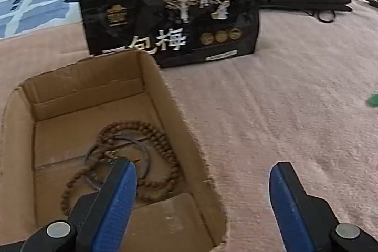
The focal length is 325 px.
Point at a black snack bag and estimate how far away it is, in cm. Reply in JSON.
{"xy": [170, 14], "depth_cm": 41.7}
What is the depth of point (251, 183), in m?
0.30
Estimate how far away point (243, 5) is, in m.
0.43
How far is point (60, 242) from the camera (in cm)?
6.9
